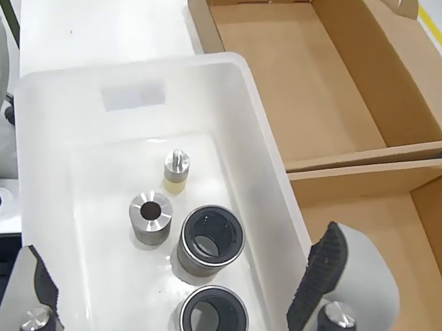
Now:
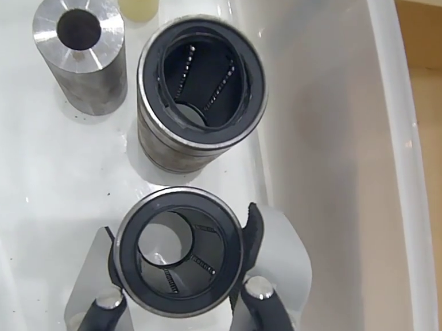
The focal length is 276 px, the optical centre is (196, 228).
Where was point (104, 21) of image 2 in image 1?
[162, 206]
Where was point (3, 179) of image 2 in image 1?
[99, 286]
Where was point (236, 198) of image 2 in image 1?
[241, 291]
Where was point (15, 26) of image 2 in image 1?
[109, 201]
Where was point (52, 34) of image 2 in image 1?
[138, 212]
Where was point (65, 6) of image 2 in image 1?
[144, 200]
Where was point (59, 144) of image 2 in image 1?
[132, 264]
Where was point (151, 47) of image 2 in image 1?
[187, 221]
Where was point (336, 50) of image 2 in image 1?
[276, 214]
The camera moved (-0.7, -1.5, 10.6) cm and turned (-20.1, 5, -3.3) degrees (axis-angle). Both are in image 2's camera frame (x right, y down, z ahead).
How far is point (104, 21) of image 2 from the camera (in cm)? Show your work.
Same point in image 1: (162, 206)
Lens distortion: too large to triangulate
Depth by eye ≈ 11.5 cm
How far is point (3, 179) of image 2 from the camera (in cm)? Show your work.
Same point in image 1: (99, 286)
Lens distortion: small
Without the rotation = (99, 286) rotated by (20.1, -5, 3.3) degrees = (71, 182)
Shift in x = 71 - 3 = 68 px
Pixels from centre = 71 - 196 = -125 px
Depth = (focal length · move right - pixels from centre · move ahead) / shift = (276 · (-0.7) - (-125) · 10.6) / 68 = (-193.2 - (-1325)) / 68 = 1131.8 / 68 = 16.6 cm
